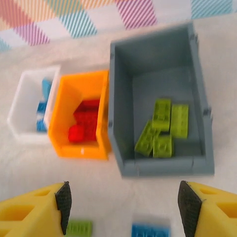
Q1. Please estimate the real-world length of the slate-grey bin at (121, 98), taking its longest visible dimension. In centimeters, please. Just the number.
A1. 25.4

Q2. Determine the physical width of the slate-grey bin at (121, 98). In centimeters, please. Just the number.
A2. 15.0

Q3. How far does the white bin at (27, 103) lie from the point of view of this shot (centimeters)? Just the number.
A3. 49.0

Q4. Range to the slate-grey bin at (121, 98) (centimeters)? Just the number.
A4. 36.4

